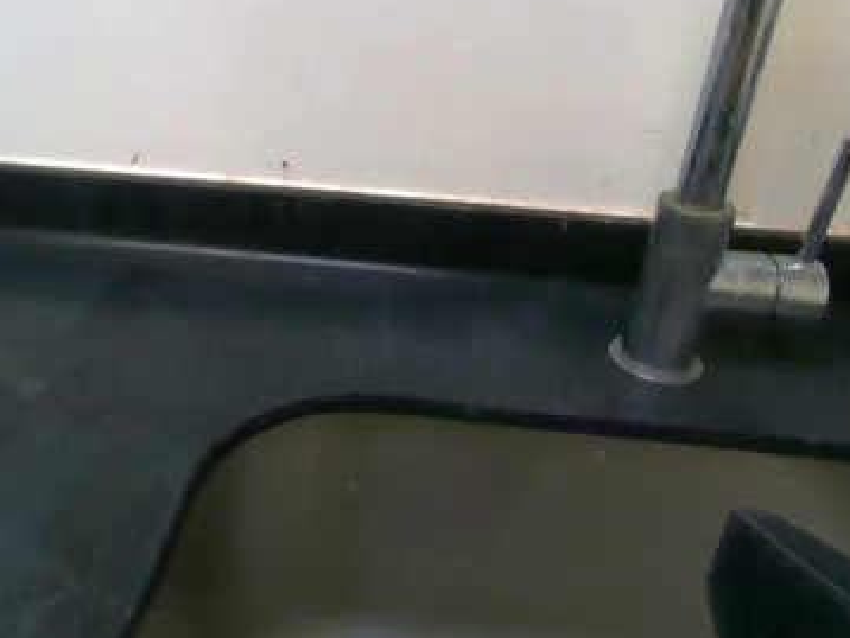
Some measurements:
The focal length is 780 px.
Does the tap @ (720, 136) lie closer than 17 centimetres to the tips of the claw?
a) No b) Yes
a)
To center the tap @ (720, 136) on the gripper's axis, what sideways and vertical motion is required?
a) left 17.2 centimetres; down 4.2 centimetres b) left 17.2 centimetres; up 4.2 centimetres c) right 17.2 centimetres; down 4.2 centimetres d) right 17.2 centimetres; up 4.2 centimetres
c)
